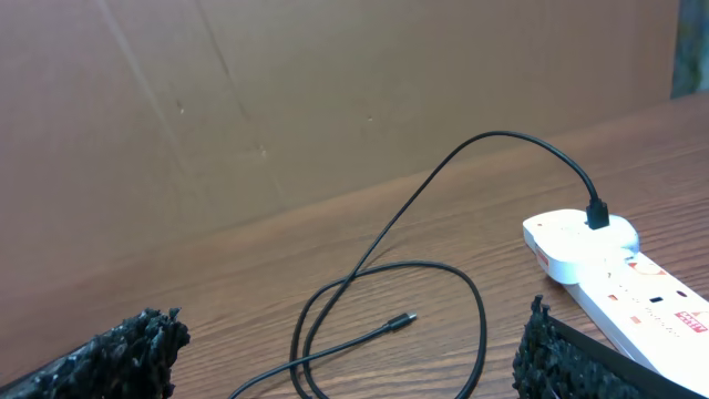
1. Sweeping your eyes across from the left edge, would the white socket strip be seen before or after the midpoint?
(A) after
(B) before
(A)
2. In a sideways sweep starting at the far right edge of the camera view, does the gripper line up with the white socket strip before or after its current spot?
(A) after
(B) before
(B)
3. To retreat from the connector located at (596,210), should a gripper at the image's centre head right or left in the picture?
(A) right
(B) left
(B)
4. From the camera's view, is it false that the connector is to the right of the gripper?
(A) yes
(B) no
(B)
